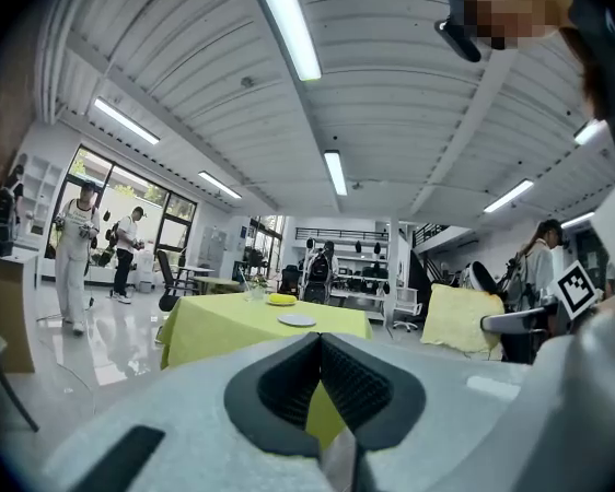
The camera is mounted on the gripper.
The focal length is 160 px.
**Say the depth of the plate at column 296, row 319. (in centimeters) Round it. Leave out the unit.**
61

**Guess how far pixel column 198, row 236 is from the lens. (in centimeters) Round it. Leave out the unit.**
424

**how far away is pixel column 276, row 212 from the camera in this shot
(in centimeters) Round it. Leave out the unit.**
497

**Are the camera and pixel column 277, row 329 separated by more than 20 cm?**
yes

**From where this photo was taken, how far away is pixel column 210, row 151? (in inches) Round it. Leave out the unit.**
101

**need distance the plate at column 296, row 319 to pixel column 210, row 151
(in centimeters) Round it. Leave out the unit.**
328

